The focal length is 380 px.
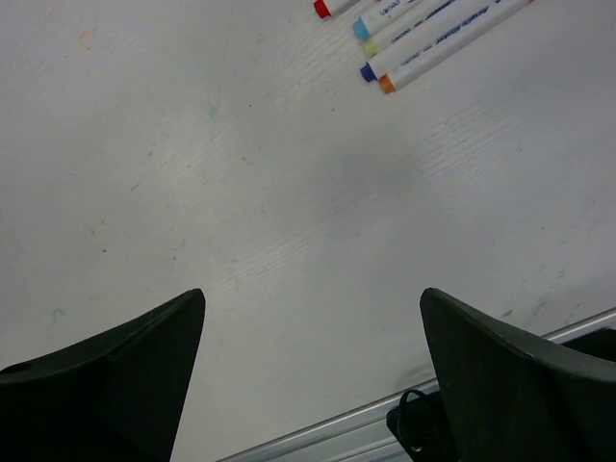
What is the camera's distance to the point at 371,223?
0.283 meters

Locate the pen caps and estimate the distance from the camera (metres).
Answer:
(366, 72), 0.240 metres

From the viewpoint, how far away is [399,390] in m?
0.335

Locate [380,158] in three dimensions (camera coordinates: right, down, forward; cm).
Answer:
(4.5, -5.5, 26.4)

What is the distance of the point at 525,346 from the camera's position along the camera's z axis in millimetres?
87

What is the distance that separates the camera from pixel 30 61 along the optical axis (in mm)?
277

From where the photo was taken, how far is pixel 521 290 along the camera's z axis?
0.283 m

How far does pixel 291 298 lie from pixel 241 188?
100 millimetres

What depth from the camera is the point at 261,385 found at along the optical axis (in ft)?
1.176

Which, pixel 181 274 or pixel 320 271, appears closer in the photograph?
pixel 320 271

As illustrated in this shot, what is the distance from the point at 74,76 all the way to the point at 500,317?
1.216 ft

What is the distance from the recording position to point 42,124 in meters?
0.295

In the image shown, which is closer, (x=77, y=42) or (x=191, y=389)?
(x=77, y=42)

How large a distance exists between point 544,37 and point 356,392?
30.4cm

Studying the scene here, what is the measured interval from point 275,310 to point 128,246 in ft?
0.453

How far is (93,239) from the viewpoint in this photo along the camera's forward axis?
1.072ft

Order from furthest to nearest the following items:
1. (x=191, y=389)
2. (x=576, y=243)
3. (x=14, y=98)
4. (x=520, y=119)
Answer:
(x=191, y=389) → (x=14, y=98) → (x=576, y=243) → (x=520, y=119)

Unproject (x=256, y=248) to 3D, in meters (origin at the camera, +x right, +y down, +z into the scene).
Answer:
(-0.048, 0.009, 0.305)
